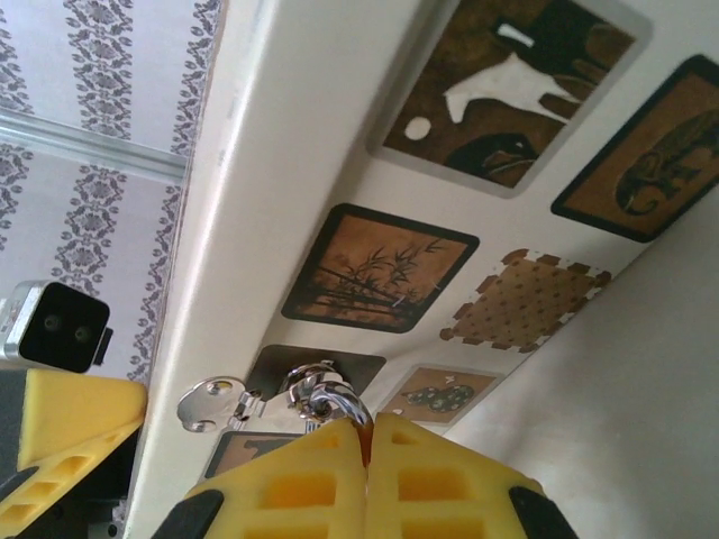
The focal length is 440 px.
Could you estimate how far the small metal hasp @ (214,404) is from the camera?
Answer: 10.1 cm.
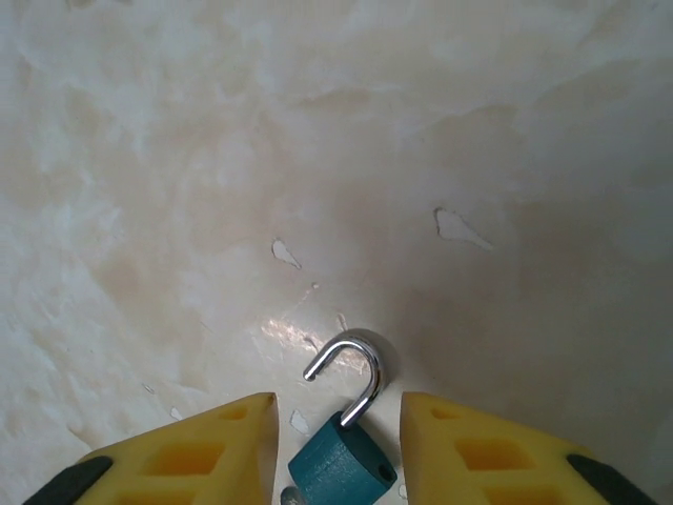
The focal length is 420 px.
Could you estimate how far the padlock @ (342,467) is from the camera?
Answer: 11.3 cm.
